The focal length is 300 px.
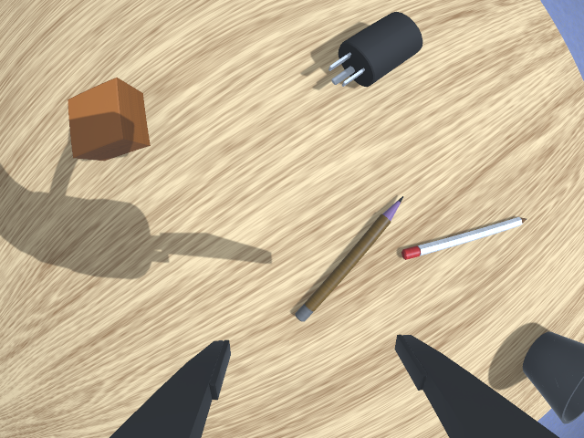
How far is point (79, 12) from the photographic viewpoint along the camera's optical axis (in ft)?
0.556

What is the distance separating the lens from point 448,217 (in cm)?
20.1

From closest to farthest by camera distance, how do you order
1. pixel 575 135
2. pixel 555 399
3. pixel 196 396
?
pixel 196 396
pixel 555 399
pixel 575 135

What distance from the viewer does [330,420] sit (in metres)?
0.220

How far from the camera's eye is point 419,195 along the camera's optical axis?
19.8cm

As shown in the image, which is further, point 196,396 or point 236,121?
point 236,121

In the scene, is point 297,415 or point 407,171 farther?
point 297,415

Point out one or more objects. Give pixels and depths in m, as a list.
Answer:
- cup (557, 373): 0.168 m
- block (108, 121): 0.146 m
- plug (378, 49): 0.149 m
- pen (348, 263): 0.194 m
- pencil (461, 238): 0.196 m

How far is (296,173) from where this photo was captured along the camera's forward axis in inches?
7.64

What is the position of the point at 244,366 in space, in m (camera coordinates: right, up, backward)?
(-0.037, -0.114, -0.210)

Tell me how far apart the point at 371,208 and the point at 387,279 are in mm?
53

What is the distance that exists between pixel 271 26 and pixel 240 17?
2.4cm

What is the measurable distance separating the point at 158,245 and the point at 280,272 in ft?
0.291

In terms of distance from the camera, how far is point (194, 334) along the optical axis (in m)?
0.206

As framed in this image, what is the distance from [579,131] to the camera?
0.196m

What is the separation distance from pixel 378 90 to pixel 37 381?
0.437 meters

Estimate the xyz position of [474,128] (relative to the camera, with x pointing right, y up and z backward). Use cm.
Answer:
(14.0, 7.0, -19.3)

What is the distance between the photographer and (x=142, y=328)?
0.204 m
